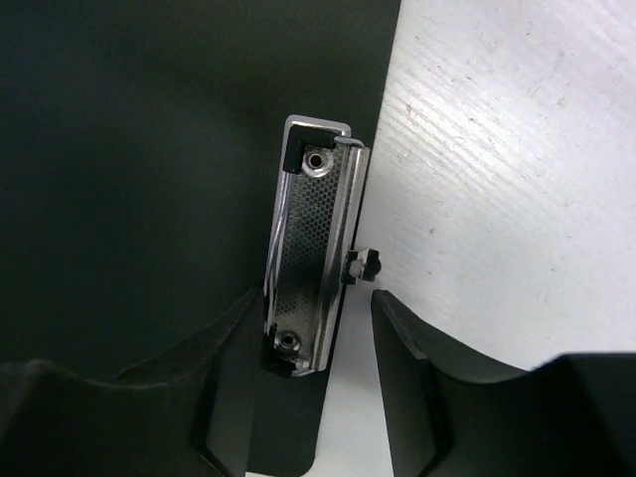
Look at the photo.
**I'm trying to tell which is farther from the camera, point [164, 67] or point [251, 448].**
Point [251, 448].

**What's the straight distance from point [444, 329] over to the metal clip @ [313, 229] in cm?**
Approx. 6.6 cm.

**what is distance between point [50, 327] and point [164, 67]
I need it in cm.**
Approx. 11.5 cm.

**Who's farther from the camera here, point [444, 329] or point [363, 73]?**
Point [444, 329].

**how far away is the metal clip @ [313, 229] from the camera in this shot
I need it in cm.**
Approx. 13.9 cm.

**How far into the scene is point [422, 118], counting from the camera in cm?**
Approx. 13.1 cm.

